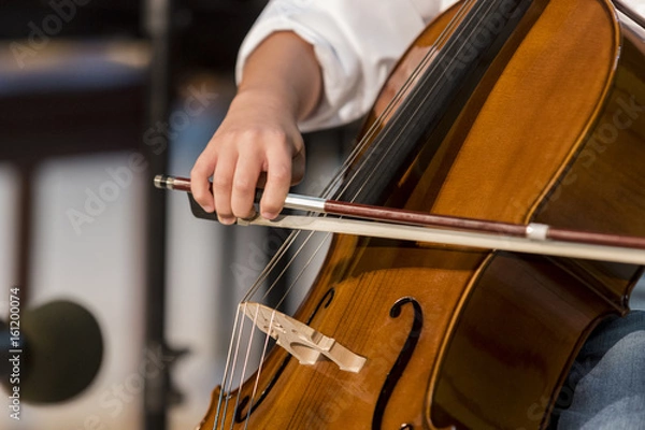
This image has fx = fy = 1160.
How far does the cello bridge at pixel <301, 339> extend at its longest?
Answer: Roughly 100mm
